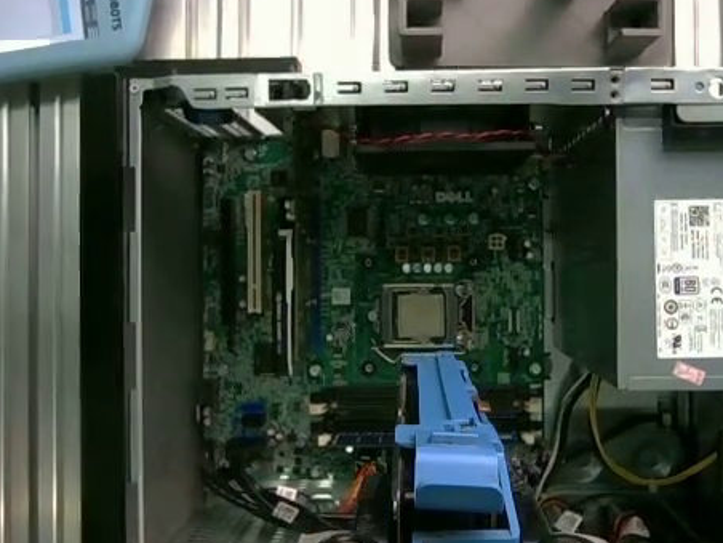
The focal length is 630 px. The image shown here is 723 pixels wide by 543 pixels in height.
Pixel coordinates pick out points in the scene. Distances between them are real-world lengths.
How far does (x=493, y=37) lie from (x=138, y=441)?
0.35 meters

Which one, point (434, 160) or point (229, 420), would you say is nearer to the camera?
point (434, 160)

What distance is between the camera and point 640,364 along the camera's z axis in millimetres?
301

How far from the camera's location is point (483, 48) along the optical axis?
0.45 metres

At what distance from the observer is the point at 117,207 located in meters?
0.31

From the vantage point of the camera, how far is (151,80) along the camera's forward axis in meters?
0.31

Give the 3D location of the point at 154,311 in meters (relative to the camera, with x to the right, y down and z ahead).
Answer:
(-0.110, 0.021, 0.347)

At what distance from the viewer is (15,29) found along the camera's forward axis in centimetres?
45.6

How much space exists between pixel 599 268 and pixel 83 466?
276 millimetres

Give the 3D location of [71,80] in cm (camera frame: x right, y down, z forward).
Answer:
(-21.8, -14.3, 48.5)

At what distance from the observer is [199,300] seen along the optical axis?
0.46 m

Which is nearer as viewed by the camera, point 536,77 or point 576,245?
point 536,77

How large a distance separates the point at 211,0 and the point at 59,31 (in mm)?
107

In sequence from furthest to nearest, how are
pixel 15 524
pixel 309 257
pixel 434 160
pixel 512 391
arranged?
pixel 15 524 > pixel 512 391 > pixel 309 257 > pixel 434 160

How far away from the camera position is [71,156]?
1.597 ft

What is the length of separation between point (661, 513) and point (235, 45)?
44.6 cm

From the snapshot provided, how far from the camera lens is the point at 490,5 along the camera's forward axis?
1.474 ft

